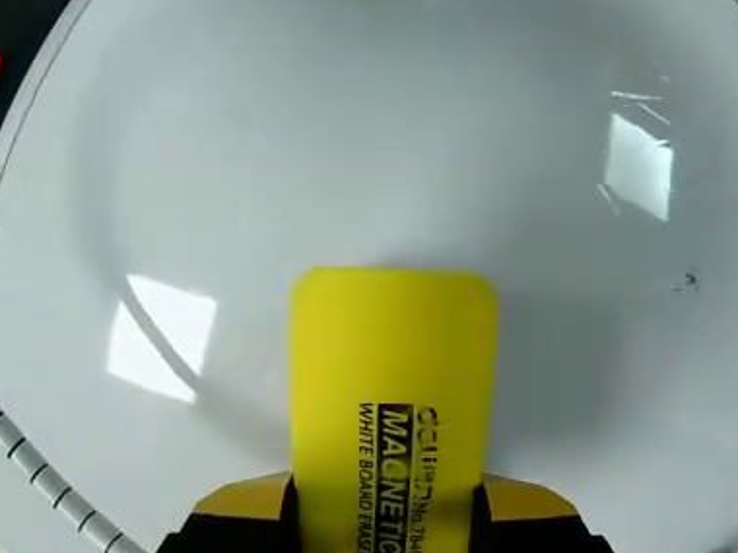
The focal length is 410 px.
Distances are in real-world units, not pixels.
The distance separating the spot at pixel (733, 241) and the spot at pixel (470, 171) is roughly 171 millimetres.
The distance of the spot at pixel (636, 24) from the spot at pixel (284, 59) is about 199 millimetres.
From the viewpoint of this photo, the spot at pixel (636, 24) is 168 millimetres away.
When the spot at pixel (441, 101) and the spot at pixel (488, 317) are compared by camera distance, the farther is the spot at pixel (441, 101).
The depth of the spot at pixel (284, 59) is 152 millimetres.
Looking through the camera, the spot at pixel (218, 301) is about 146 millimetres away.
